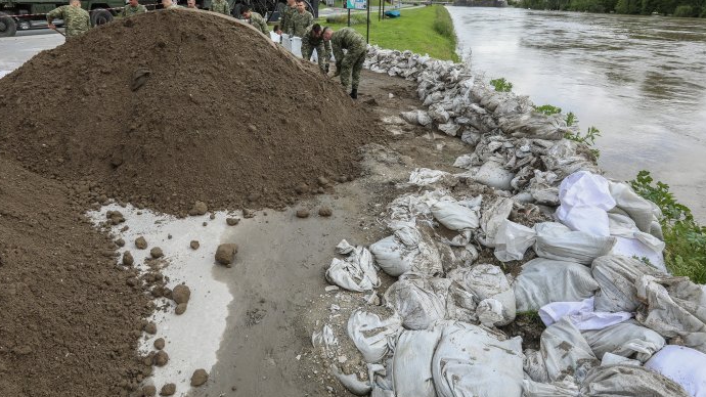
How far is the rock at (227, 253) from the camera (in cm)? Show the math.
Edge pixels: (226, 242), (226, 267)
Physical span ≈ 19.1 cm
Apparent span = 267 - 242 = 25 px
Focal length ≈ 410 px
Depth = focal length · physical span / apparent span = 410 · 19.1 / 25 = 313.2 cm
